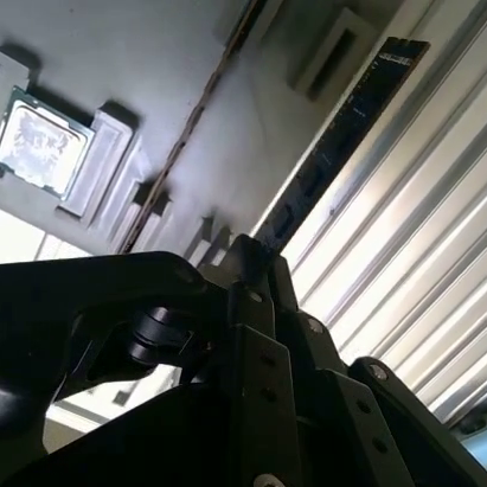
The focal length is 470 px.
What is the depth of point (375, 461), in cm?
7.5
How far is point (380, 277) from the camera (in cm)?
26.2
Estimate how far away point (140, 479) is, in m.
0.066
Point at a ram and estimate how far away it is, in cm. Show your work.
Pixel: (346, 130)
Opposite edges: (263, 243), (410, 40)
Span in pixels = sqrt((410 - 263)^2 + (243 - 40)^2) = 251 px
Physical span: about 7.1 cm
Depth = focal length * physical span / span in pixels = 470 * 7.1 / 251 = 13.3 cm
